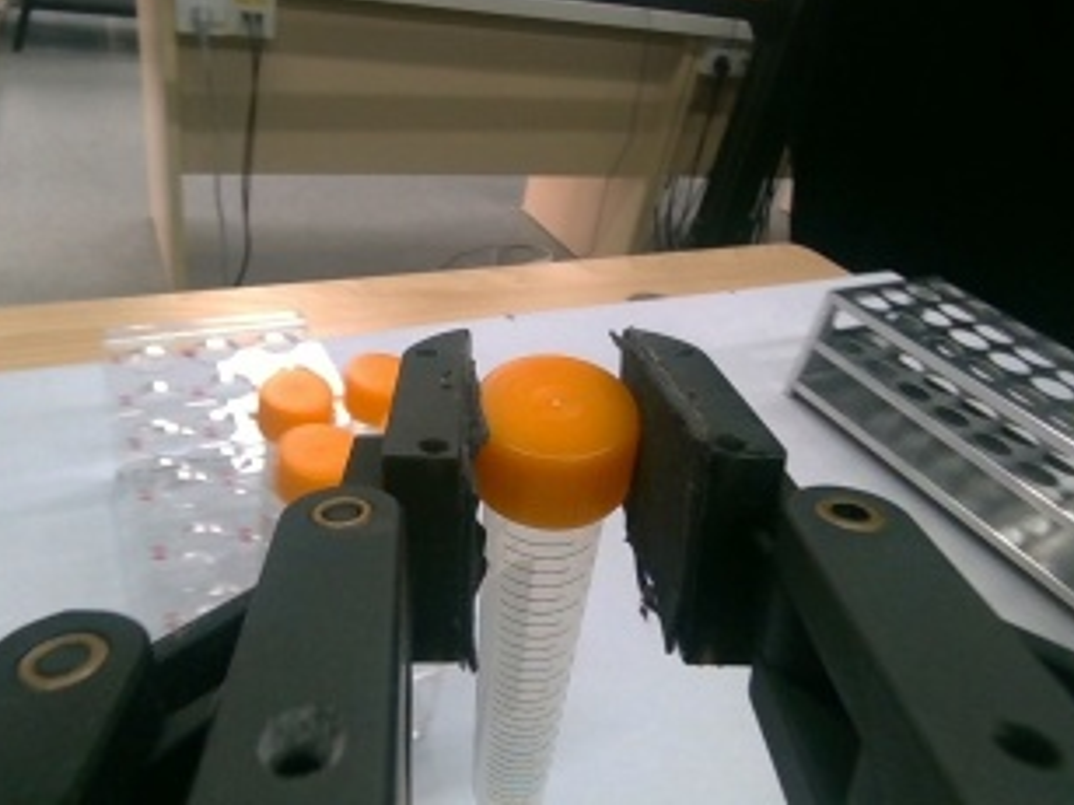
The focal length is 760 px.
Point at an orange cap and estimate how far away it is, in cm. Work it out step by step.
Pixel: (554, 491)
Edges: (489, 435), (635, 449)
Apparent size = √((635 - 489)² + (449 - 435)²) = 147 px
Physical size ≈ 1.9 cm
Depth = focal length × physical size / apparent size = 760 × 1.9 / 147 = 9.8 cm
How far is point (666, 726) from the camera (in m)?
0.27
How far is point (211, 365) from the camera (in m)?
0.28
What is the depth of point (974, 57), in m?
1.14
